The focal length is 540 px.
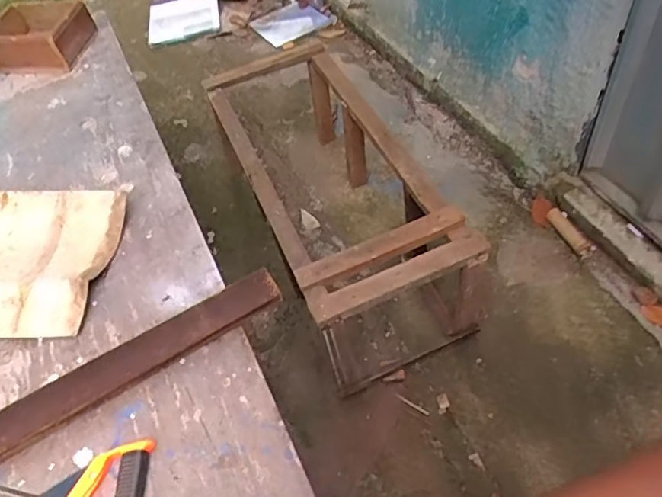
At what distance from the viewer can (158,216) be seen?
1068 millimetres

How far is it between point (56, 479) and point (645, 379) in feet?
4.764

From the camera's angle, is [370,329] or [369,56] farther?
[369,56]

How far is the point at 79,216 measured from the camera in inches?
41.72

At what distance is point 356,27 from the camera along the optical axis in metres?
2.601

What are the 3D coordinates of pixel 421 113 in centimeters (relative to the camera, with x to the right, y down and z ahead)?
(37.5, -55.6, 221.6)

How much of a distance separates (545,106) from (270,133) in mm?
1044

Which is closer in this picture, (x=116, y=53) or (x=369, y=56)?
(x=116, y=53)

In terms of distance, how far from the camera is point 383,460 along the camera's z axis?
1.406m

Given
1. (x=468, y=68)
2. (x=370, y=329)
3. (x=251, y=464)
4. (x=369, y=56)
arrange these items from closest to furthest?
(x=251, y=464), (x=370, y=329), (x=468, y=68), (x=369, y=56)

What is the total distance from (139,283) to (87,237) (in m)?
0.162

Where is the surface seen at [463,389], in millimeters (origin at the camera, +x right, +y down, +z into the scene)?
(375, 400, 1514)

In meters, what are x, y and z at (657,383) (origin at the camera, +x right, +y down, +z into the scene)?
(0.896, 0.369, 1.471)

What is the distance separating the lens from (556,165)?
183.8 centimetres

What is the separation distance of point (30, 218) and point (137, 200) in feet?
0.679

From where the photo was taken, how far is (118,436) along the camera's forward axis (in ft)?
2.606

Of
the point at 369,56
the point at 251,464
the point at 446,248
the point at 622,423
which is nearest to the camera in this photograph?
the point at 251,464

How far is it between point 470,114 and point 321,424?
1314 millimetres

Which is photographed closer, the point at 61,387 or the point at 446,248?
the point at 61,387

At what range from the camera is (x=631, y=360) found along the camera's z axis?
4.967 ft

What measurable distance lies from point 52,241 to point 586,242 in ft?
5.027

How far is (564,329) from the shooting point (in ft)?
5.220

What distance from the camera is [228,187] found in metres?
1.975
